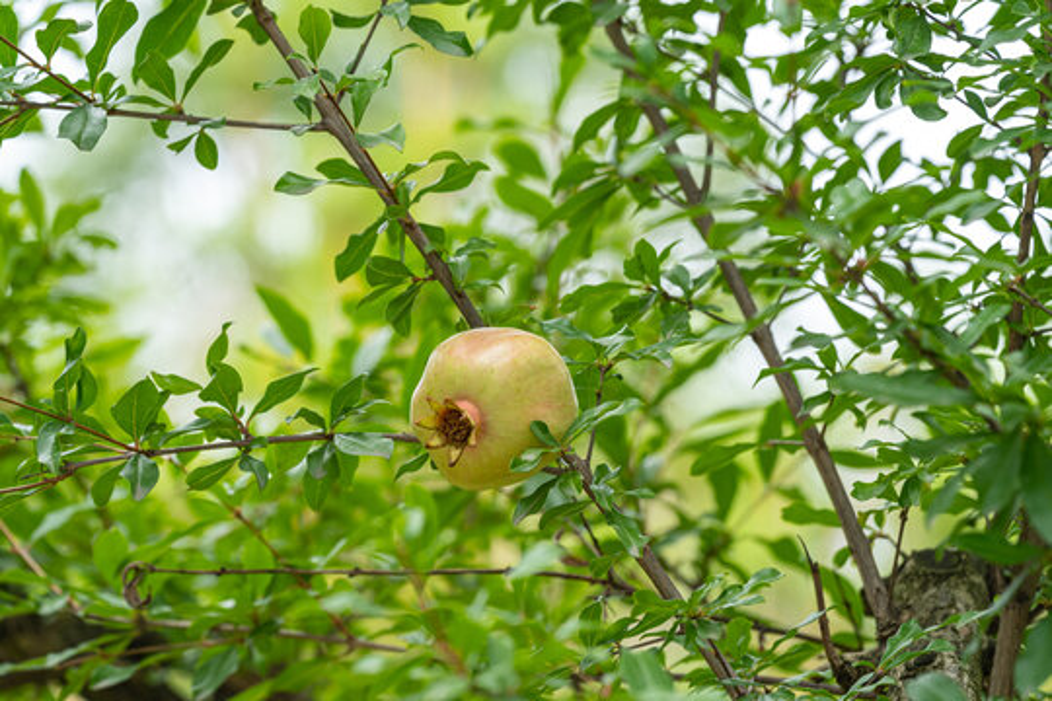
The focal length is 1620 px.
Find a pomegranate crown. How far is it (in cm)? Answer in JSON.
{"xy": [449, 429], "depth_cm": 76.6}
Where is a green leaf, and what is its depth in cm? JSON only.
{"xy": [902, 388], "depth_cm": 60.2}
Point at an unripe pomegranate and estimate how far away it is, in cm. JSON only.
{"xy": [489, 404], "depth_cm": 75.3}
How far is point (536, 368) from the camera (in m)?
0.754
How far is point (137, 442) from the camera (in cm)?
78.0
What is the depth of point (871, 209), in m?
0.614
